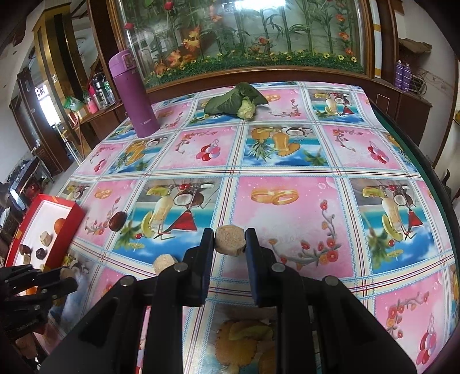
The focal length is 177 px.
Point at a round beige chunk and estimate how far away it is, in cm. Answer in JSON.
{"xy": [231, 241], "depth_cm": 11.8}
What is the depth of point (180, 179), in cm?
24.8
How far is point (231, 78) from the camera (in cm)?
100.6
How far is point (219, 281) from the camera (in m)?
0.143
